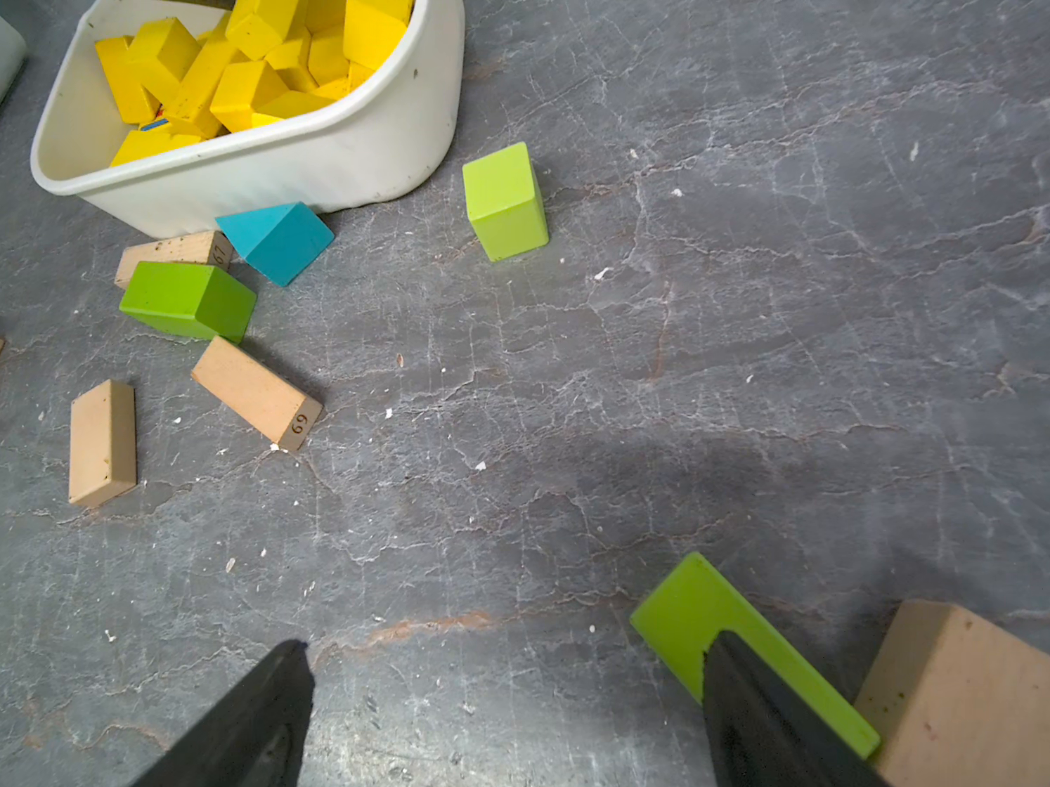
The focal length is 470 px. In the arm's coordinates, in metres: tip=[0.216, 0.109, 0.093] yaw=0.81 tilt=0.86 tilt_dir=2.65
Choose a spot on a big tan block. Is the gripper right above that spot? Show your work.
Big tan block: pixel (976, 716)
Going straight down, the gripper lands at: (571, 643)
Gap right in the image ≈ 0.102 m
Gap up in the image ≈ -0.010 m
Image right, in the arm's axes = (cos(yaw), sin(yaw)) = (cos(0.81), sin(0.81)) = (0.689, 0.724)
Image up, in the arm's axes = (-sin(yaw), cos(yaw)) = (-0.724, 0.689)
Move = gap right * image right + gap up * image up = 0.102 * (0.689, 0.724) + (-0.010) * (-0.724, 0.689) = (0.078, 0.067) m
Target = tip + move = (0.216, 0.109) + (0.078, 0.067) = (0.294, 0.176) m
Distance to move = sqrt(0.078^2 + 0.067^2) = 0.103 m
Lined up (within 0.02 m)? 0.103 >= 0.02, so no
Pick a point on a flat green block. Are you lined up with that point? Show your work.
Flat green block: pixel (691, 612)
Going straight down, the gripper lands at: (571, 643)
Gap right in the image ≈ 0.041 m
Gap up in the image ≈ 0.011 m
Image right, in the arm's axes = (cos(yaw), sin(yaw)) = (cos(0.81), sin(0.81)) = (0.689, 0.724)
Image up, in the arm's axes = (-sin(yaw), cos(yaw)) = (-0.724, 0.689)
Move = gap right * image right + gap up * image up = 0.041 * (0.689, 0.724) + 0.011 * (-0.724, 0.689) = (0.020, 0.037) m
Target = tip + move = (0.216, 0.109) + (0.020, 0.037) = (0.236, 0.146) m
Distance to move = sqrt(0.020^2 + 0.037^2) = 0.042 m
Lined up (within 0.02 m)? 0.042 >= 0.02, so no
